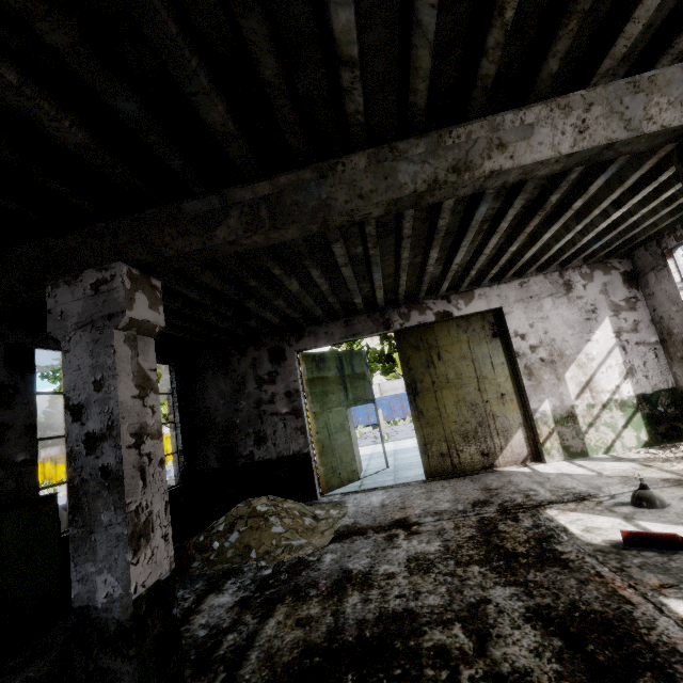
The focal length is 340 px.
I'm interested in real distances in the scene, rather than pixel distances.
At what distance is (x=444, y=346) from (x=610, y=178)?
4.94 metres

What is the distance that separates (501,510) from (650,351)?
5.74 m

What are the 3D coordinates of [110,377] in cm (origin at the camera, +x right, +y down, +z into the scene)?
(-207, 32, 306)

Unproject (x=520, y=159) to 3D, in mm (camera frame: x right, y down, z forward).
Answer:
(1534, -1561, 2930)

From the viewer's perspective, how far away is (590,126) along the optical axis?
2.84 metres

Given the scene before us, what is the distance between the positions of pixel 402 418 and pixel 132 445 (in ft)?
87.3

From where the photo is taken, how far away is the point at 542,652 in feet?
9.07

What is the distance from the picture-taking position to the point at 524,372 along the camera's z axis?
8.39 metres

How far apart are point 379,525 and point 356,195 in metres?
5.59

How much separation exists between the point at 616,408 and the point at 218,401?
32.6ft

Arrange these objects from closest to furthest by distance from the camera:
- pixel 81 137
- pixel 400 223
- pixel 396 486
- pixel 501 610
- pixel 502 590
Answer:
pixel 81 137 < pixel 501 610 < pixel 502 590 < pixel 400 223 < pixel 396 486

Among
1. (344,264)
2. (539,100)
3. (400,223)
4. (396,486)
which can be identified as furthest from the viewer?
(396,486)

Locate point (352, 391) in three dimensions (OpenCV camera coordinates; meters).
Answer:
(0.35, 1.54, 10.61)

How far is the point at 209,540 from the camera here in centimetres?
628

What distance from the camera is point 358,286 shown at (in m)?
7.31

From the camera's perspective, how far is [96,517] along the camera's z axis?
2.88 meters

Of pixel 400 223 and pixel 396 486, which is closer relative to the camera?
pixel 400 223

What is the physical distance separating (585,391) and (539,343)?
4.90ft

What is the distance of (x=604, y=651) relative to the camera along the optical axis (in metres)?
2.66

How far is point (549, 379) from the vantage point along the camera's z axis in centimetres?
828

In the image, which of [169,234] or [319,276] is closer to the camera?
[169,234]

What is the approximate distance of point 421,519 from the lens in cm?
609

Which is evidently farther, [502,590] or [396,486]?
[396,486]
